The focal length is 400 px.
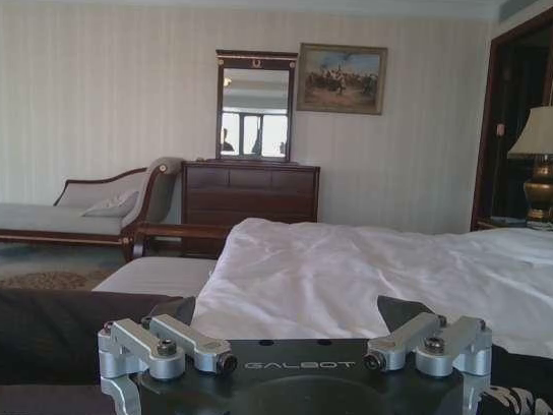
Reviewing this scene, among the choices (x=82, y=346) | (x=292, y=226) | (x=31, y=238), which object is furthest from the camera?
(x=31, y=238)

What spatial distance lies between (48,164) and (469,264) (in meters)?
3.633

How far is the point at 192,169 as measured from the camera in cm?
325.0

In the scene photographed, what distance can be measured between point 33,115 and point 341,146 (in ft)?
9.278

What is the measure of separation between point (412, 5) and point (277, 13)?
1.208 metres

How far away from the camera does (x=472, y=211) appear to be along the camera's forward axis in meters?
3.834

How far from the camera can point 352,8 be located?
11.791ft

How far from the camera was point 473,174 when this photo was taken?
379.8 cm

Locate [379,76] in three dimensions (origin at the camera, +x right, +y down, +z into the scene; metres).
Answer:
(0.931, -1.182, 3.666)

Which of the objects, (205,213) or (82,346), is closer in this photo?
(82,346)

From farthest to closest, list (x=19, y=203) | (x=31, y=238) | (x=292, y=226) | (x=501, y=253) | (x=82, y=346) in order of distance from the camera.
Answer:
(x=19, y=203) > (x=31, y=238) > (x=292, y=226) > (x=501, y=253) > (x=82, y=346)

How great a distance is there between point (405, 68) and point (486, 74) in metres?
0.751

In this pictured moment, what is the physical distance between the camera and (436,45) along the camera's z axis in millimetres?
3659

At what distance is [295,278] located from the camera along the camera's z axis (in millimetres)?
1000

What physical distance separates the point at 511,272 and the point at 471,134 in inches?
114.73

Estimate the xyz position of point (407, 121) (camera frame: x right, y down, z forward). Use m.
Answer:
(1.197, -0.789, 3.725)

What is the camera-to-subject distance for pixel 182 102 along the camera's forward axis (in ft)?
11.895

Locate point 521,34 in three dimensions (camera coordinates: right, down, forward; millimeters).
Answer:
(1921, -1358, 3191)

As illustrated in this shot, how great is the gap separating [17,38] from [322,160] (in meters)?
2.944

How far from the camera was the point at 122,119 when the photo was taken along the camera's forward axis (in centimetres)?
362.0

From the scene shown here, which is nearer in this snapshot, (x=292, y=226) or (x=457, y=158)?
(x=292, y=226)

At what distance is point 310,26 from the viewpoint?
141.67 inches
